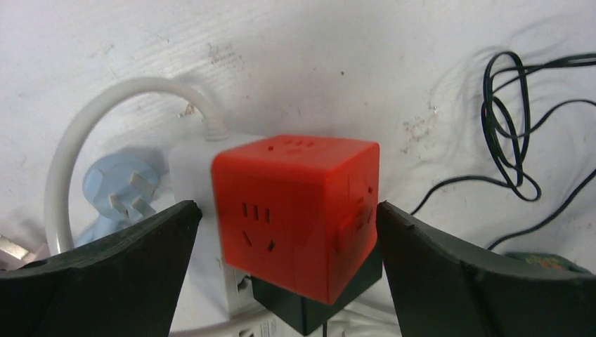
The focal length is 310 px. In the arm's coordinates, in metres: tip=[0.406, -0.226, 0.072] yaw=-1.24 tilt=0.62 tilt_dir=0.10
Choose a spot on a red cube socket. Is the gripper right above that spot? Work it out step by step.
Red cube socket: pixel (296, 182)
Where the gripper would land: (286, 206)
Offset right in the image: about 0.001 m
Offset up in the image: about 0.022 m
Image right, in the arm's axes = (cos(yaw), sin(yaw)) = (cos(-1.24), sin(-1.24)) = (0.325, -0.946)
Image up, in the arm's axes = (-sin(yaw), cos(yaw)) = (0.946, 0.325)
Move = offset right * image right + offset up * image up = 0.001 * (0.325, -0.946) + 0.022 * (0.946, 0.325) = (0.021, 0.006) m
Target = tip + move = (0.406, -0.226) + (0.021, 0.006) = (0.427, -0.220) m
Distance to move = sqrt(0.021^2 + 0.006^2) = 0.022 m
Lined up (within 0.02 m)? 0.022 >= 0.02, so no
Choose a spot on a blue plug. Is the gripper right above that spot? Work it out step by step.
Blue plug: pixel (121, 180)
Where the gripper would land: (286, 206)
Offset right in the image: about -0.088 m
Offset up in the image: about 0.007 m
Image right, in the arm's axes = (cos(yaw), sin(yaw)) = (cos(-1.24), sin(-1.24)) = (0.325, -0.946)
Image up, in the arm's axes = (-sin(yaw), cos(yaw)) = (0.946, 0.325)
Move = offset right * image right + offset up * image up = -0.088 * (0.325, -0.946) + 0.007 * (0.946, 0.325) = (-0.022, 0.086) m
Target = tip + move = (0.406, -0.226) + (-0.022, 0.086) = (0.384, -0.140) m
Distance to move = sqrt((-0.022)^2 + 0.086^2) = 0.089 m
Lined up (within 0.02 m)? 0.089 >= 0.02, so no
